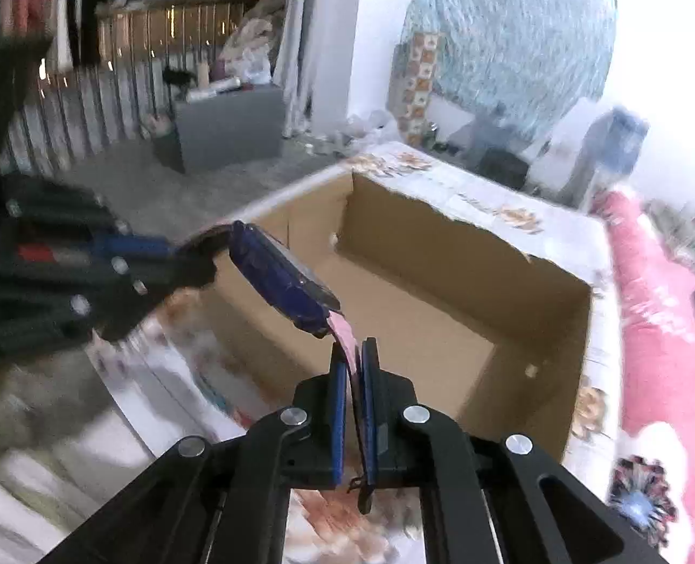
Operator: Give the depth of the open cardboard box at [466, 261] relative to the camera.
Robot: 35.9 cm.
Operator: Give the depth of the spot at pixel [276, 270] relative to the camera.
Robot: 11.9 cm.
Operator: Give the depth of the spot at pixel [379, 9] relative to the camera.
Robot: 147.8 cm.
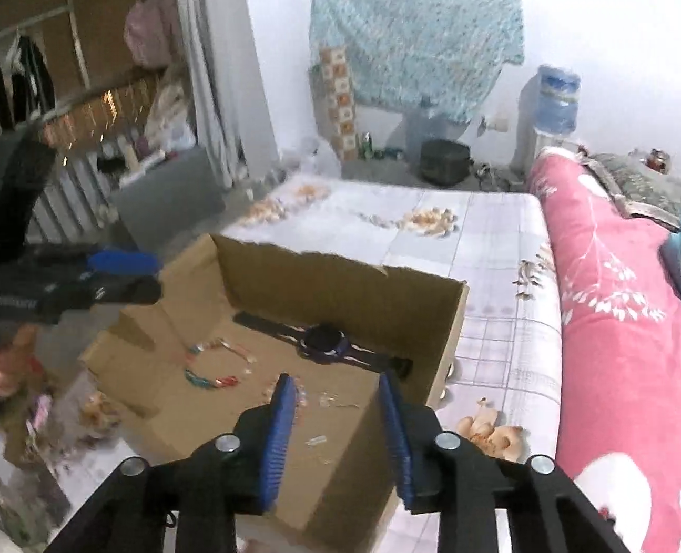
Operator: Give the depth of the dark pot at [443, 161] relative to the camera.
Robot: 160.4 cm.
Operator: Give the depth of the dark smartwatch at [325, 342] relative to the camera.
Robot: 34.9 cm.
Operator: Give the depth of the spot at pixel [475, 518] relative to the camera.
Robot: 4.7 cm.
